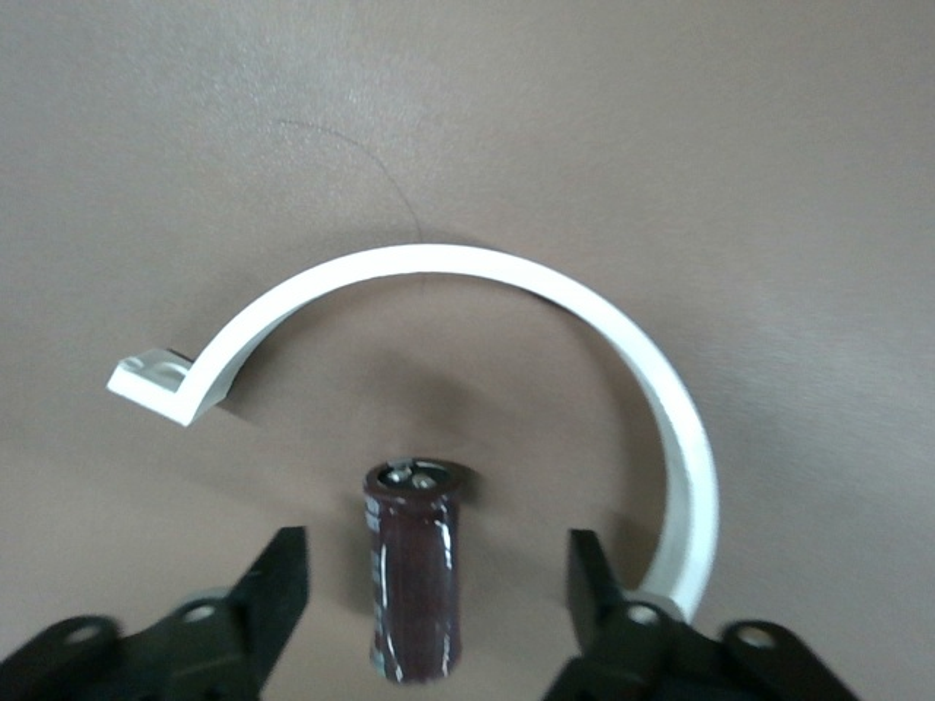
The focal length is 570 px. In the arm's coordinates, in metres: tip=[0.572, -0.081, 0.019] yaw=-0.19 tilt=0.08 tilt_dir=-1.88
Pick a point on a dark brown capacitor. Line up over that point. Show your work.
Dark brown capacitor: at (414, 497)
Spot straight below the gripper: (437, 565)
Error right in the picture ≈ -0.006 m
Error up in the picture ≈ 0.022 m
Picture right, in the arm's axes = (cos(yaw), sin(yaw)) = (cos(-0.19), sin(-0.19)) = (0.982, -0.189)
Picture up, in the arm's axes = (-sin(yaw), cos(yaw)) = (0.189, 0.982)
Move = error right · picture right + error up · picture up = -0.006 · (0.982, -0.189) + 0.022 · (0.189, 0.982) = (-0.002, 0.023) m
New position = tip + move = (0.572, -0.081) + (-0.002, 0.023) = (0.570, -0.058) m
Length of the move = √((-0.002)² + 0.023²) = 0.023 m
Already lined up (within 0.02 m)? 0.023 ≥ 0.02, so no
